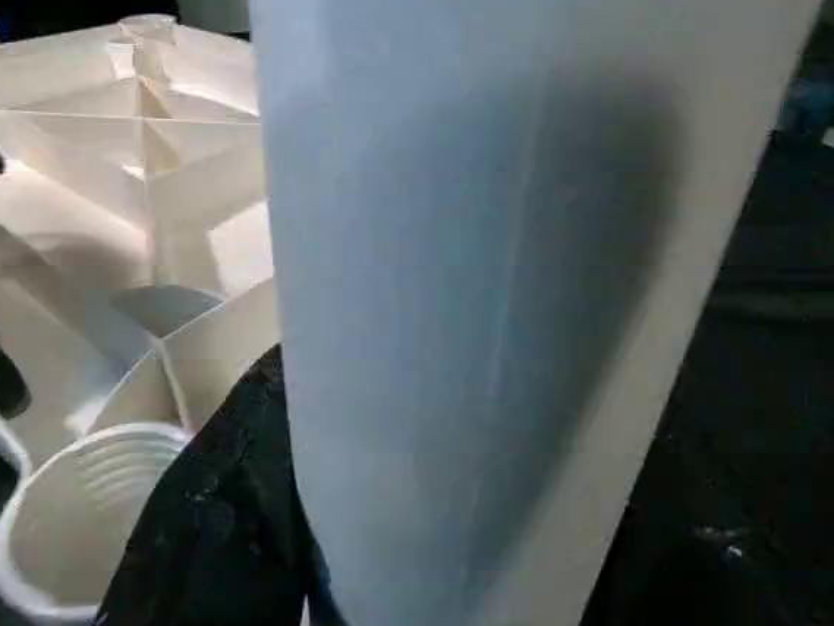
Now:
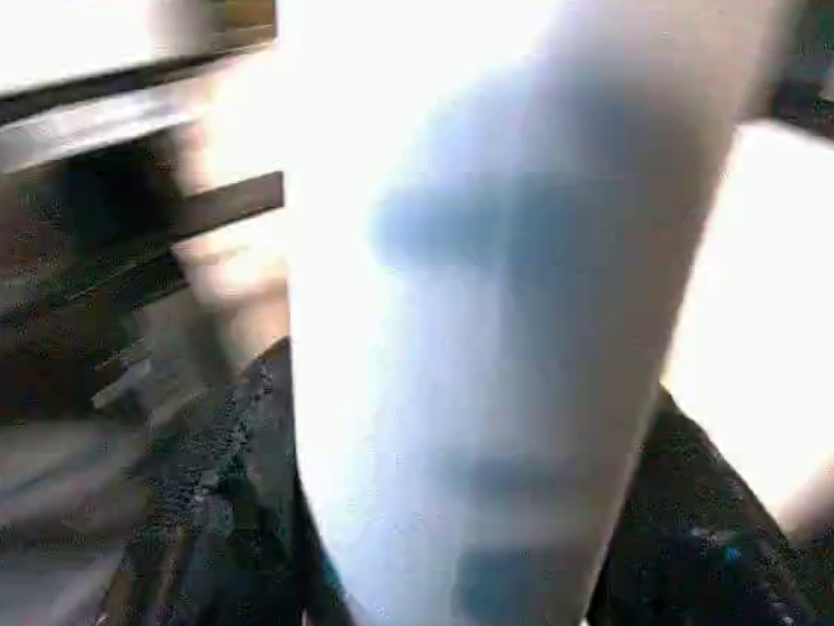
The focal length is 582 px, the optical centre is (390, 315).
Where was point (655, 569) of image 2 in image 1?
on the gripper
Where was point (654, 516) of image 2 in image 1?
on the gripper
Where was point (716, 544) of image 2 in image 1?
on the gripper
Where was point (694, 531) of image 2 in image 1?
on the gripper
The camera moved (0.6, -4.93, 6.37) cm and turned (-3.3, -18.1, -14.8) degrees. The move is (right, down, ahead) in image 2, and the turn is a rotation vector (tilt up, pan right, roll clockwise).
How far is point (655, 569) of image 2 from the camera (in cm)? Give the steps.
Match in image 1: it moves with the camera, so can't triangulate
Depth by eye ≈ 6.6 cm
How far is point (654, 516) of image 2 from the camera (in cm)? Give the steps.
Match in image 1: it moves with the camera, so can't triangulate
Depth by eye ≈ 6.5 cm
